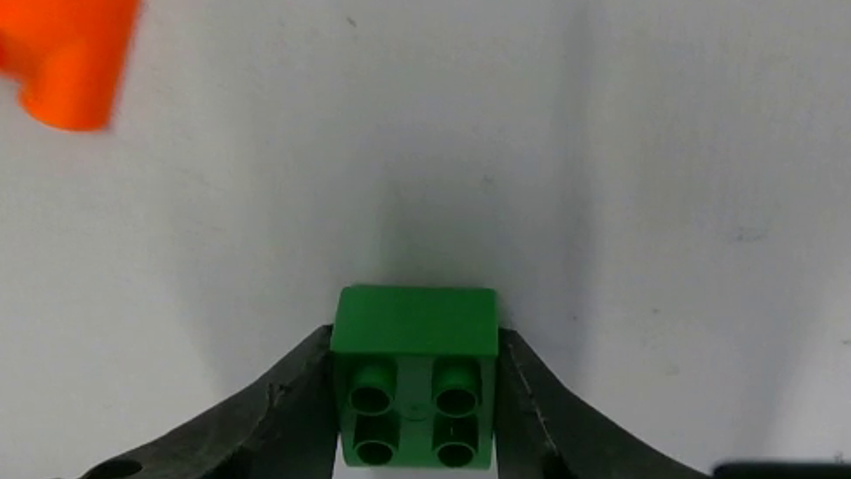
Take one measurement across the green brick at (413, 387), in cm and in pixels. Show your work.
Real size ≈ 3.9 cm
Edge pixels: (412, 466), (415, 290)
Apparent size = √((415 - 412)² + (466 - 290)²) = 176 px
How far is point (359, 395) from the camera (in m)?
0.136
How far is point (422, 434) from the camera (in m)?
0.143
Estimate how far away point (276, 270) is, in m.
0.146
